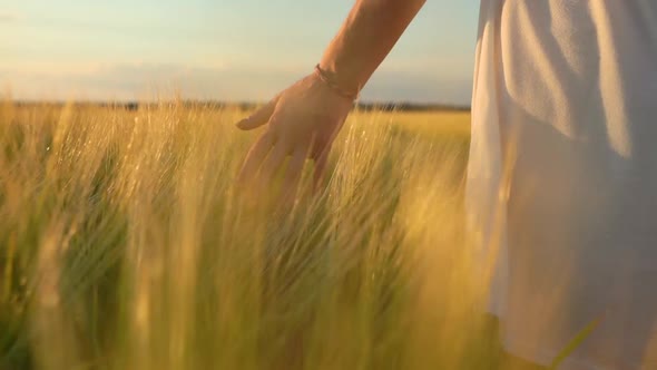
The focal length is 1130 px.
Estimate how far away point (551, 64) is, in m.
1.192
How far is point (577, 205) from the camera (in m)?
1.161
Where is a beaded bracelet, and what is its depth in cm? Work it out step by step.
Position in the image: (334, 84)
Endpoints: (315, 69), (356, 99)
Apparent span = sqrt((356 - 315)**2 + (99 - 69)**2) = 51 px
True span ~ 6.0 cm
Depth = focal length * true span / apparent span = 1130 * 6.0 / 51 = 132.9 cm
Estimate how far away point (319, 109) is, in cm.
132.2
